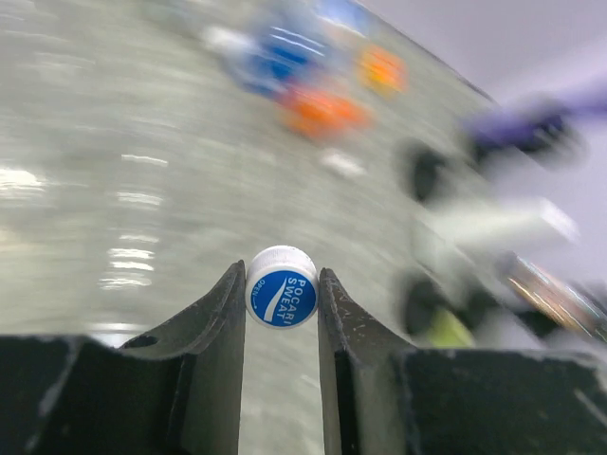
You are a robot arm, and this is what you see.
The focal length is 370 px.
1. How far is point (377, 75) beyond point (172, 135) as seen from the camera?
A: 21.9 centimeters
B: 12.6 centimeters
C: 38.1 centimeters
A
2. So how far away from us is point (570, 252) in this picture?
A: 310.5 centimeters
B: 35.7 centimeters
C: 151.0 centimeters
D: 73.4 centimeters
D
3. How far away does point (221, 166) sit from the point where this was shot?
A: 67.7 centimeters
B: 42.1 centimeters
B
